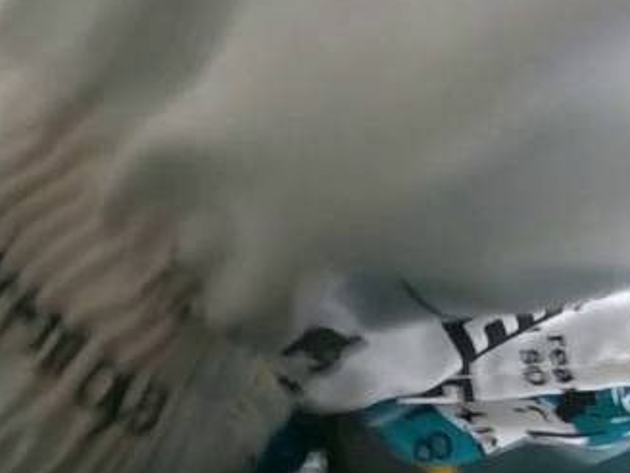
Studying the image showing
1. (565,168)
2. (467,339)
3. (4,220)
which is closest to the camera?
(4,220)

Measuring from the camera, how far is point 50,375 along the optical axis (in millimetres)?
76

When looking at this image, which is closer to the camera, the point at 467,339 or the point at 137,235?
the point at 137,235

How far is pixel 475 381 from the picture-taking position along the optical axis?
0.136m

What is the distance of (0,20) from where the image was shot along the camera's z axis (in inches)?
3.25

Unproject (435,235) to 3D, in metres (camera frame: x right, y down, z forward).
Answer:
(0.015, 0.000, 0.096)

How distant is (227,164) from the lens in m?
0.085

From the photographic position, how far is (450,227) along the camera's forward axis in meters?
0.096

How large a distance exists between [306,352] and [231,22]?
4.3cm

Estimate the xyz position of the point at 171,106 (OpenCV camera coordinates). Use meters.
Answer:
(-0.016, -0.014, 0.084)

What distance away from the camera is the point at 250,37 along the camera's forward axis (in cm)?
8.3

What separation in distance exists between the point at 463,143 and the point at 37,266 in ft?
0.162

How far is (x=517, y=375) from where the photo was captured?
139mm

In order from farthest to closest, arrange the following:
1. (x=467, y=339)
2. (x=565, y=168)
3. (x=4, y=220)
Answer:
(x=467, y=339) → (x=565, y=168) → (x=4, y=220)

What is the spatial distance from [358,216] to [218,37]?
0.084 feet

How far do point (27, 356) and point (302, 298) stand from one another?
3.3 centimetres

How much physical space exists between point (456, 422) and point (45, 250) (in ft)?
0.294

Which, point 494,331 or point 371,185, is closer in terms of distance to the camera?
point 371,185

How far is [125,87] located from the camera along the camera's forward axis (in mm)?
84

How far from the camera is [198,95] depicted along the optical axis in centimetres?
8.3

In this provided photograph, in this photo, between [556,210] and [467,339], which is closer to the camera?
[556,210]

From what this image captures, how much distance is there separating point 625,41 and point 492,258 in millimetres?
30

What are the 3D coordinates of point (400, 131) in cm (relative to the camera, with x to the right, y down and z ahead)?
(1.0, -1.2, 8.7)
